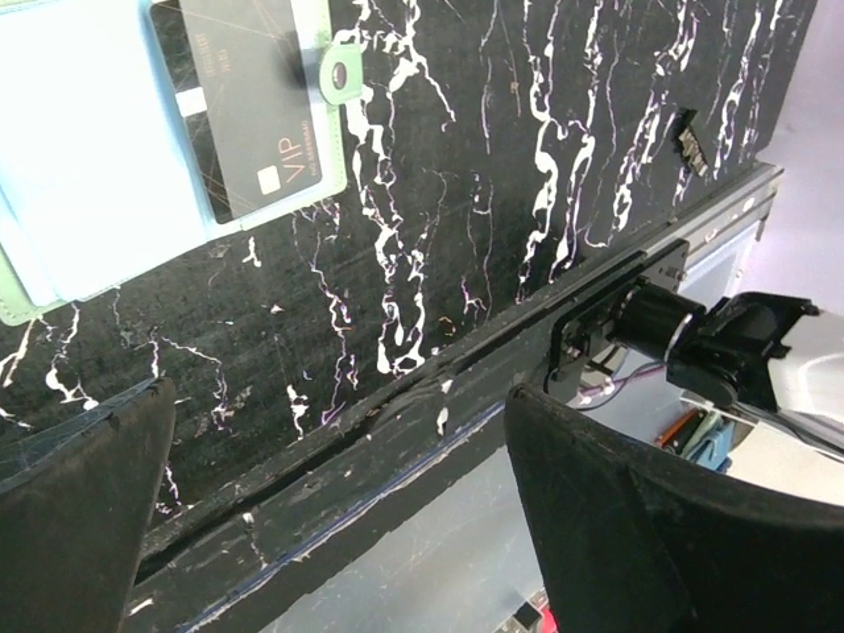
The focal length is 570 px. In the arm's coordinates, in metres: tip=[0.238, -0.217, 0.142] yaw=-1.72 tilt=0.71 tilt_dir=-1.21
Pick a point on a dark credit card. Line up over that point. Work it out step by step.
Dark credit card: pixel (226, 38)
Going straight down, the gripper lands at: (164, 244)
Gap right in the picture ≈ 0.035 m
Gap up in the picture ≈ 0.073 m
Picture right, in the arm's axes = (cos(yaw), sin(yaw)) = (cos(-1.72), sin(-1.72)) = (-0.149, -0.989)
Picture up, in the arm's axes = (-sin(yaw), cos(yaw)) = (0.989, -0.149)
Move = gap right × picture right + gap up × picture up = 0.035 × (-0.149, -0.989) + 0.073 × (0.989, -0.149) = (0.067, -0.045) m
Target = tip + move = (0.238, -0.217) + (0.067, -0.045) = (0.305, -0.262) m
Distance to move = √(0.067² + (-0.045)²) = 0.081 m
Already lined up (within 0.02 m)? 0.081 ≥ 0.02, so no
